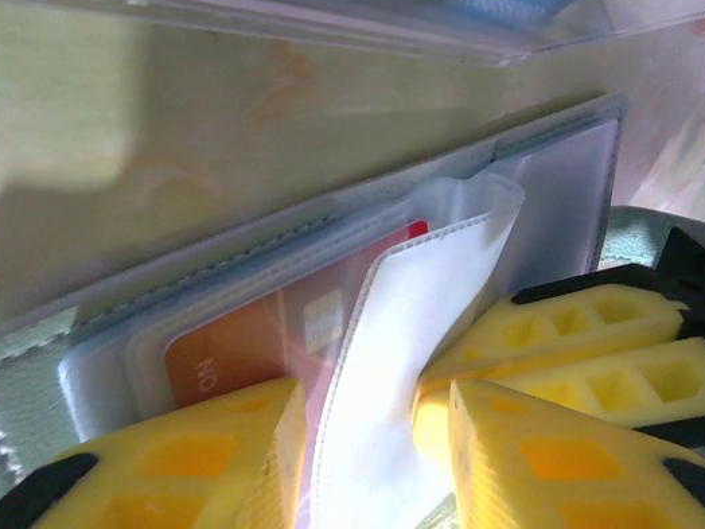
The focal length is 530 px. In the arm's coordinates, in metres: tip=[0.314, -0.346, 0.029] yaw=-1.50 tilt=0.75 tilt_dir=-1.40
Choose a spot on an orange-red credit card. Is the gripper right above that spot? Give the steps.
Orange-red credit card: at (242, 354)
Spot straight below the gripper: (347, 348)
Offset right in the image ≈ -0.021 m
Offset up in the image ≈ 0.010 m
Image right, in the arm's axes = (cos(yaw), sin(yaw)) = (cos(-1.50), sin(-1.50)) = (0.071, -0.997)
Image up, in the arm's axes = (-sin(yaw), cos(yaw)) = (0.997, 0.071)
Move = offset right × image right + offset up × image up = -0.021 × (0.071, -0.997) + 0.010 × (0.997, 0.071) = (0.008, 0.022) m
Goal = tip + move = (0.314, -0.346) + (0.008, 0.022) = (0.322, -0.324) m
Length of the move = √(0.008² + 0.022²) = 0.023 m
Lined up (within 0.02 m)? 0.023 ≥ 0.02, so no
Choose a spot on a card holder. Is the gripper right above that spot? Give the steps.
Card holder: at (0, 401)
Spot straight below the gripper: (347, 348)
Offset right in the image ≈ -0.052 m
Offset up in the image ≈ 0.017 m, after correcting for the viewing angle (in raw pixels, the point is below the landing spot)
Image right, in the arm's axes = (cos(yaw), sin(yaw)) = (cos(-1.50), sin(-1.50)) = (0.071, -0.997)
Image up, in the arm's axes = (-sin(yaw), cos(yaw)) = (0.997, 0.071)
Move = offset right × image right + offset up × image up = -0.052 × (0.071, -0.997) + 0.017 × (0.997, 0.071) = (0.013, 0.053) m
Goal = tip + move = (0.314, -0.346) + (0.013, 0.053) = (0.327, -0.293) m
Length of the move = √(0.013² + 0.053²) = 0.055 m
Lined up (within 0.02 m)? 0.055 ≥ 0.02, so no
